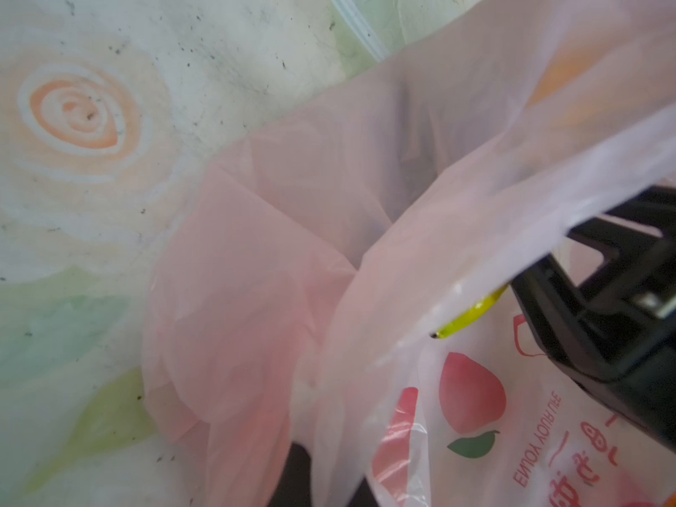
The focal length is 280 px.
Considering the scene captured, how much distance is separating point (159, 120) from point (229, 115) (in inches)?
1.20

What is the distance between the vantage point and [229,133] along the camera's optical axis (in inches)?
5.19

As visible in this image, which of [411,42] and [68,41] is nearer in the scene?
[68,41]

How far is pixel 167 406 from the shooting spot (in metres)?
0.109

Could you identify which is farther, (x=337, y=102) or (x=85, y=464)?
(x=337, y=102)

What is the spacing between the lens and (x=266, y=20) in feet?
0.492

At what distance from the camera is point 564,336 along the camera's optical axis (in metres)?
0.105

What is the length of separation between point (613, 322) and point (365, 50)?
0.192m

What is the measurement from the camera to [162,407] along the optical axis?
0.355 ft

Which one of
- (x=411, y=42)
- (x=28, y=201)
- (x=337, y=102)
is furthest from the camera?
(x=411, y=42)

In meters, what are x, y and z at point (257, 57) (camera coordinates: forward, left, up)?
(0.145, 0.043, 0.096)

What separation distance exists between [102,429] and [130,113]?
0.362ft

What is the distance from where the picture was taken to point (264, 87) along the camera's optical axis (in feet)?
0.475

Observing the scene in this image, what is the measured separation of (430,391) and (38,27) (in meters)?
0.247

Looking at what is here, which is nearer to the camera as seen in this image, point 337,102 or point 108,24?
point 108,24

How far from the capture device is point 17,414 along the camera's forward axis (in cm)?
8.4

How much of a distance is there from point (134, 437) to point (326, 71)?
7.58 inches

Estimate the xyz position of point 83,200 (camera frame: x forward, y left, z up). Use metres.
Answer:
(0.098, 0.092, 0.018)

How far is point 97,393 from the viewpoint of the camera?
9.6cm

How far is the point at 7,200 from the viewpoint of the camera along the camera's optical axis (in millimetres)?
87

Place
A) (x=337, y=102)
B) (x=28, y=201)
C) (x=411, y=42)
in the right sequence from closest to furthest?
(x=28, y=201) → (x=337, y=102) → (x=411, y=42)

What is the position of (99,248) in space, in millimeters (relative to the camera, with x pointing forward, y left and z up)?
(100, 87, 2)

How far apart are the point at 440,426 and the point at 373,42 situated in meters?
0.249
